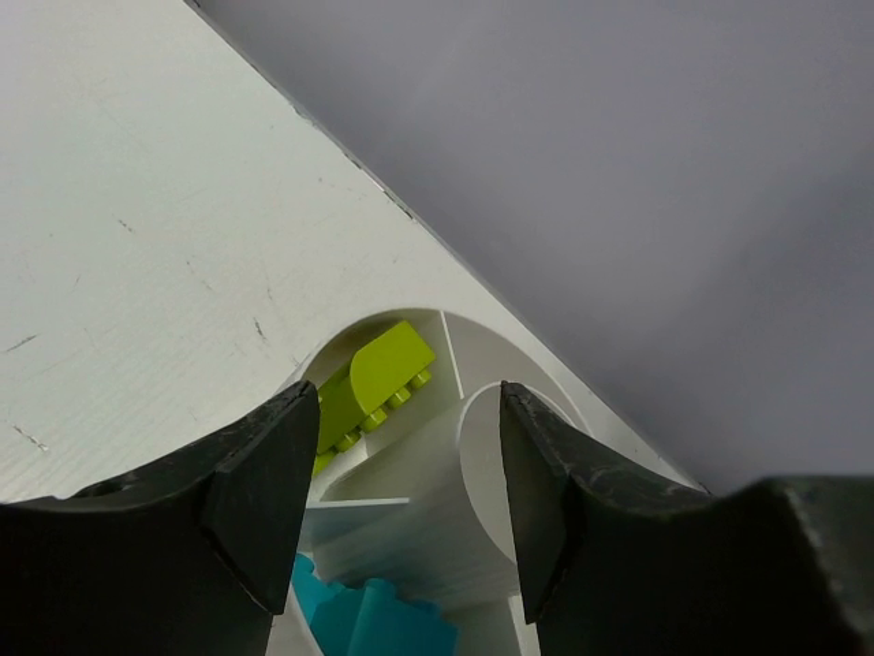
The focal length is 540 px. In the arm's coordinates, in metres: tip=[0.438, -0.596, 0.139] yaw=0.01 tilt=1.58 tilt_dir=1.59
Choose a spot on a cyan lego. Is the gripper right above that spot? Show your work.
Cyan lego: at (362, 617)
Where the gripper would land: (342, 447)
Offset right in the image ≈ 0.007 m
Offset up in the image ≈ -0.051 m
Image right, in the arm's axes = (cos(yaw), sin(yaw)) = (cos(0.01), sin(0.01)) = (1.000, 0.010)
Image up, in the arm's axes = (-sin(yaw), cos(yaw)) = (-0.010, 1.000)
Move = offset right * image right + offset up * image up = 0.007 * (1.000, 0.010) + (-0.051) * (-0.010, 1.000) = (0.008, -0.051) m
Goal = tip + move = (0.438, -0.596) + (0.008, -0.051) = (0.446, -0.647) m
Length of the move = sqrt(0.008^2 + (-0.051)^2) = 0.052 m
Lined up (within 0.02 m)? 0.052 >= 0.02, so no
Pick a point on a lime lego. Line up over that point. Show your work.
Lime lego: at (376, 384)
Where the gripper would land: (342, 447)
Offset right in the image ≈ 0.004 m
Offset up in the image ≈ 0.019 m
Image right, in the arm's axes = (cos(yaw), sin(yaw)) = (cos(0.01), sin(0.01)) = (1.000, 0.010)
Image up, in the arm's axes = (-sin(yaw), cos(yaw)) = (-0.010, 1.000)
Move = offset right * image right + offset up * image up = 0.004 * (1.000, 0.010) + 0.019 * (-0.010, 1.000) = (0.004, 0.019) m
Goal = tip + move = (0.438, -0.596) + (0.004, 0.019) = (0.442, -0.577) m
Length of the move = sqrt(0.004^2 + 0.019^2) = 0.019 m
Already lined up (within 0.02 m)? 0.019 < 0.02, so yes
